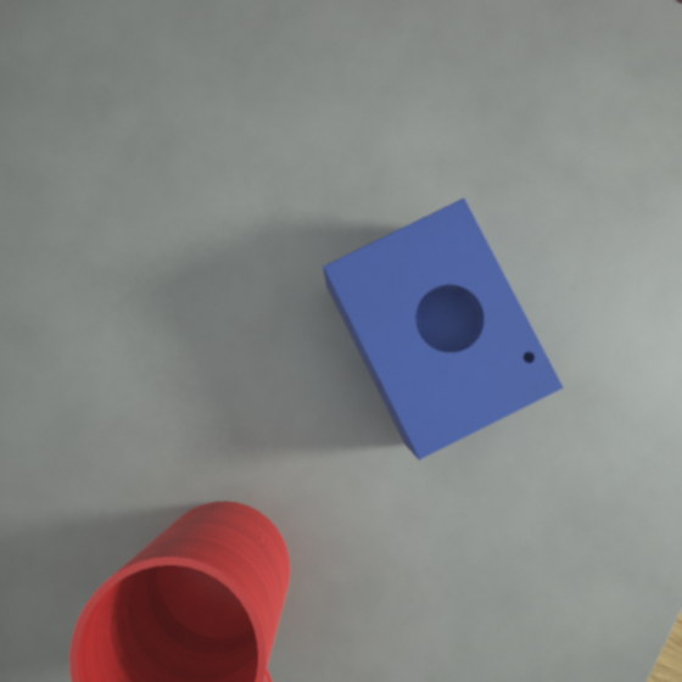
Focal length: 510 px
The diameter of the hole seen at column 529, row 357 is 0.5 cm.
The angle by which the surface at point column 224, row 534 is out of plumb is 0 degrees.
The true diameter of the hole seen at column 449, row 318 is 3.2 cm.
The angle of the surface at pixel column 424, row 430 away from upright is 90 degrees.
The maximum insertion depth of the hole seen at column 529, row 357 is 1.0 cm.
